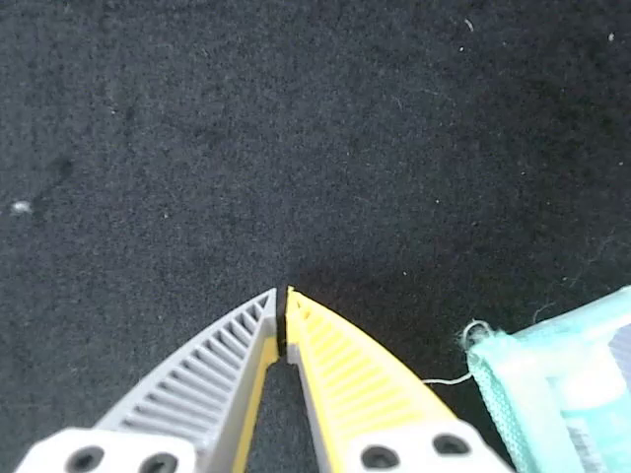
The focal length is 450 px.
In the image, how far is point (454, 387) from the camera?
0.133m

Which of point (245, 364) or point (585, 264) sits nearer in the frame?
point (245, 364)

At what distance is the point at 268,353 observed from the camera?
11.3cm

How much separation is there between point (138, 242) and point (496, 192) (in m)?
0.112

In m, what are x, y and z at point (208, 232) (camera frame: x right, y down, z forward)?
(-0.030, 0.001, 0.140)

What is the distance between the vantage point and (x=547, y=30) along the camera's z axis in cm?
14.2

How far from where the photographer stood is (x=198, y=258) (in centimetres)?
13.9

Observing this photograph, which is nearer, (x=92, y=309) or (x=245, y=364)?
(x=245, y=364)

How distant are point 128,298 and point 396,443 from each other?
0.318ft

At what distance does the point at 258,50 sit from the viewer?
0.477 ft

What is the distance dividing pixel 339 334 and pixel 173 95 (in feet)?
0.307

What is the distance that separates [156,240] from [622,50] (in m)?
0.159

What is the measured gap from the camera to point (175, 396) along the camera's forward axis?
8.8cm

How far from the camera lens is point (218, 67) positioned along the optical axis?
14.5 centimetres

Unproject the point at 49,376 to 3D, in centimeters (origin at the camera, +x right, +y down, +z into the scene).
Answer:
(-7.8, 4.5, 13.8)

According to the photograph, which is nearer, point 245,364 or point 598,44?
point 245,364

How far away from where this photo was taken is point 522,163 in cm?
13.9

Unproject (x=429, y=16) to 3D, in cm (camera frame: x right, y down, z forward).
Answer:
(4.0, -6.8, 14.4)

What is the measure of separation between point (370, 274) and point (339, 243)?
0.013 metres

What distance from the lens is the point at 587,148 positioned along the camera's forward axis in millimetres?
138

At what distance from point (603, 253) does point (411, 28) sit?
0.091 meters
